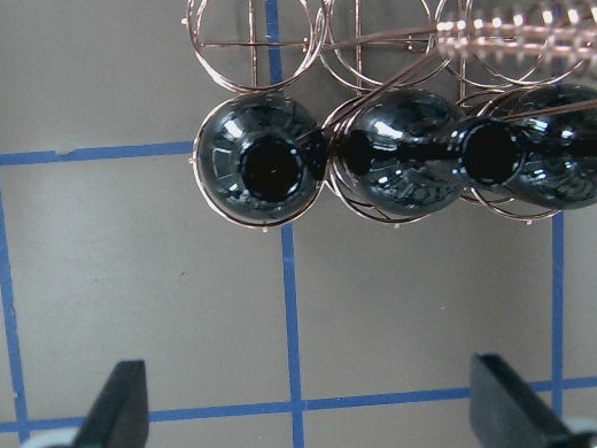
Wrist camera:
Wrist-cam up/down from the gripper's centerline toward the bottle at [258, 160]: up
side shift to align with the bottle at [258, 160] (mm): 15 to the left
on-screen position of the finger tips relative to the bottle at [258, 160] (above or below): below
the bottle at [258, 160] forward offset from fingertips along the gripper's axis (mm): 43
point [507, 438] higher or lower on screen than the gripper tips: lower
